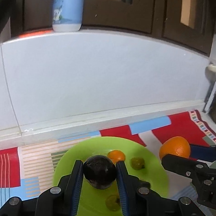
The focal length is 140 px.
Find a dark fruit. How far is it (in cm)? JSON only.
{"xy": [99, 172], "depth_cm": 10.3}
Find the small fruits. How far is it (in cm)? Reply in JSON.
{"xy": [117, 155], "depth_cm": 27.4}
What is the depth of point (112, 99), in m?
0.333
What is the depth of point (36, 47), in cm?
19.8
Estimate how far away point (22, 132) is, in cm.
29.0
